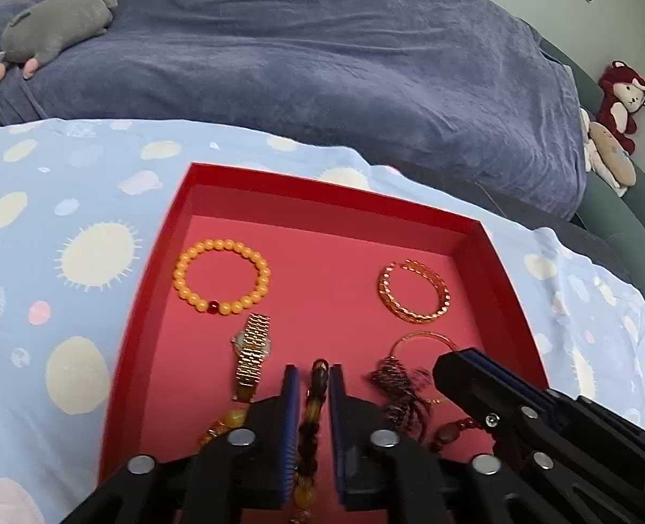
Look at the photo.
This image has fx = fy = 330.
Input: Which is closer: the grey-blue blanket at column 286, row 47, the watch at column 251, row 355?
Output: the watch
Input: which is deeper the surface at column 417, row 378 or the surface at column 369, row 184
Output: the surface at column 369, row 184
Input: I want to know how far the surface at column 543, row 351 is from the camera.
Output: ~10.0 inches
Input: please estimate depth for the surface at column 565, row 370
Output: ~9.2 inches
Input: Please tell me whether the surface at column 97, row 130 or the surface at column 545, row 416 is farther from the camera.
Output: the surface at column 97, row 130
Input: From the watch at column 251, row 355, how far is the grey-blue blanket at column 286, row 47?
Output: ~37.3 inches
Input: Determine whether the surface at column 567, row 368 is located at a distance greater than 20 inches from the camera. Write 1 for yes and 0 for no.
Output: 0
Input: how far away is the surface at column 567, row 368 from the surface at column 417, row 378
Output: ~6.8 inches
